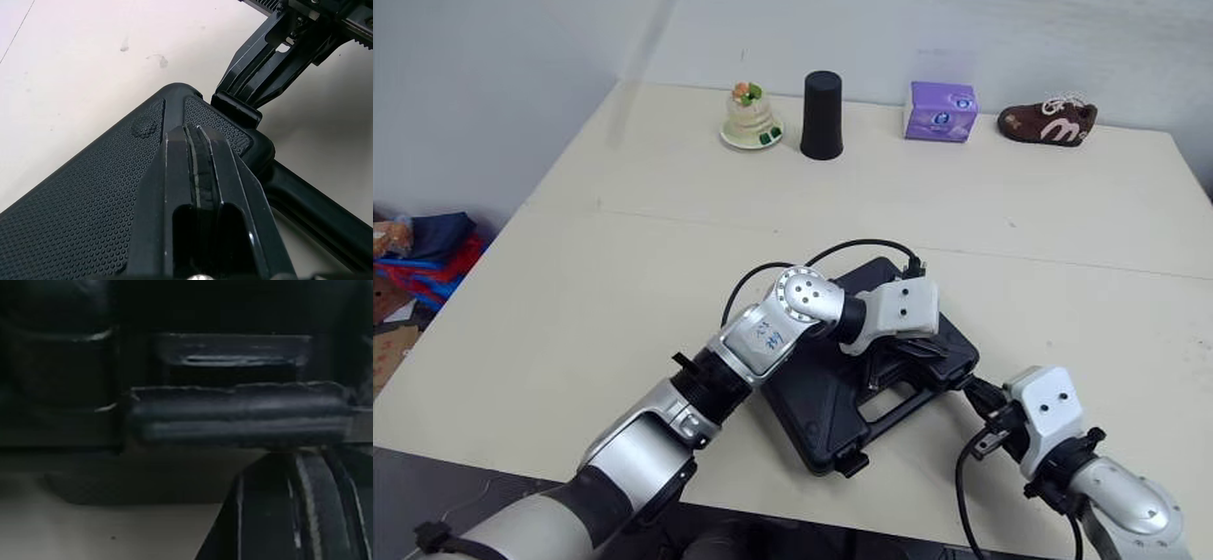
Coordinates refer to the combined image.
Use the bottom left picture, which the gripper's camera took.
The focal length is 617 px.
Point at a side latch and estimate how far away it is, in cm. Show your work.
Position in the image: (235, 408)
Edge pixels: (131, 389), (348, 392)
Span in the image = √((348 - 131)² + (392 - 389)²) = 217 px
Physical span ≈ 2.8 cm
Depth = focal length × physical span / span in the image = 617 × 2.8 / 217 = 8.0 cm
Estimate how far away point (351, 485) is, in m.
0.077
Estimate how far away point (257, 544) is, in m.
0.067
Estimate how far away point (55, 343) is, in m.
0.071
